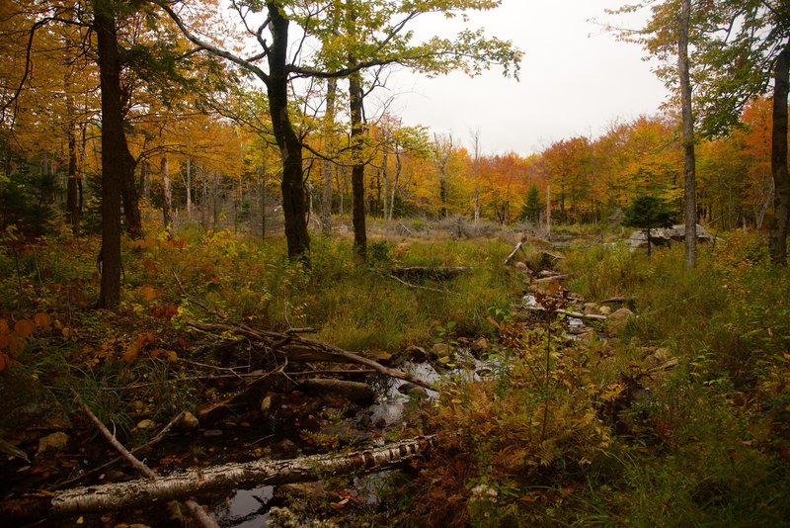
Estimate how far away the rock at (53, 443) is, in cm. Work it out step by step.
Edge pixels: (38, 444), (69, 438)
True size ≈ 29.6 cm
Size in pixels = √((69 − 38)² + (444 − 438)²) = 32 px
Focal length ≈ 370 px
Depth = focal length × true size / size in pixels = 370 × 29.6 / 32 = 342.2 cm
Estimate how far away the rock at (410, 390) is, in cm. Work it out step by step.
Edge pixels: (397, 388), (427, 393)
True size ≈ 40.6 cm
Size in pixels = √((427 − 397)² + (393 − 388)²) = 30 px
Depth = focal length × true size / size in pixels = 370 × 40.6 / 30 = 500.7 cm
